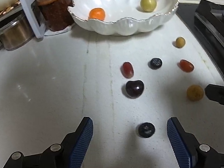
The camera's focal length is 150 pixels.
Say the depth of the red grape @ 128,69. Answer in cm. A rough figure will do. 24 cm, roughly.
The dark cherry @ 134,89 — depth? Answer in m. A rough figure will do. The dark cherry @ 134,89 sits about 0.21 m away.
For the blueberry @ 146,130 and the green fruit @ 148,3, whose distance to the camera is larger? The green fruit, I'd say.
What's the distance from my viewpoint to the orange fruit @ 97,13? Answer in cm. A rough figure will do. That's 34 cm.
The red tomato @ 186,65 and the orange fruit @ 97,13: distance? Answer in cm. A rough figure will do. approx 25 cm
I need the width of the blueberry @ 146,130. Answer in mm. I'd say 24 mm.
